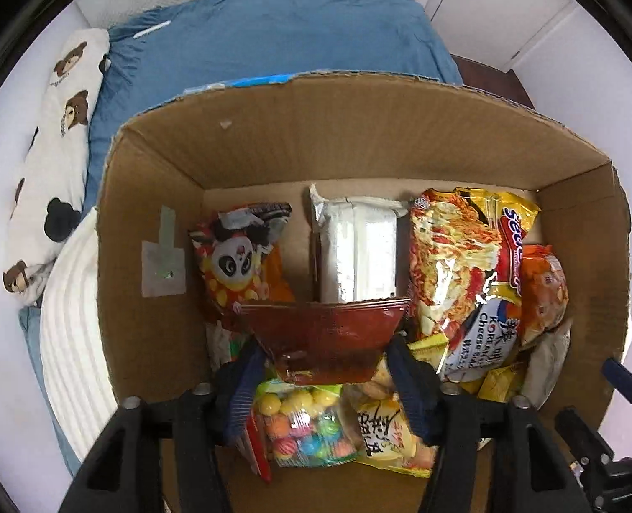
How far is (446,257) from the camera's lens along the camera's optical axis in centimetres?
15.6

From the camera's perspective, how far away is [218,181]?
17.4 centimetres

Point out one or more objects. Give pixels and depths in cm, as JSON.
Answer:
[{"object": "box", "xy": [154, 220], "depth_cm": 12.5}]

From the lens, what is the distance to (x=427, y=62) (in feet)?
2.030

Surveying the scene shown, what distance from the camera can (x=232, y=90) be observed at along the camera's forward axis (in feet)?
0.275

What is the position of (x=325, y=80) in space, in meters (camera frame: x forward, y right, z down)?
(0.085, 0.003, -0.070)

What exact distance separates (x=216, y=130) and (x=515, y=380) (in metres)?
0.263

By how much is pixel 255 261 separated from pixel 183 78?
769mm

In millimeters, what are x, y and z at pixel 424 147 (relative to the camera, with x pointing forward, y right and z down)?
(137, 65, -67)

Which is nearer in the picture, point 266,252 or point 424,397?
point 424,397

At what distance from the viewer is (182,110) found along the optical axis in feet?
0.287

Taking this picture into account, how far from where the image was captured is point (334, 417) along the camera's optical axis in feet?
0.523

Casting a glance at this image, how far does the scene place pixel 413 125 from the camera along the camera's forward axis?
0.115m

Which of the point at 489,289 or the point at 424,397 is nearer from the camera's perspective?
the point at 424,397

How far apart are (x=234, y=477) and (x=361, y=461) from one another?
10.8 centimetres

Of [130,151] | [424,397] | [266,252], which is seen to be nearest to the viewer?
[424,397]

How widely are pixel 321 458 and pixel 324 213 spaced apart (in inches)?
7.16

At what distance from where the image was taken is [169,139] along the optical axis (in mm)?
106
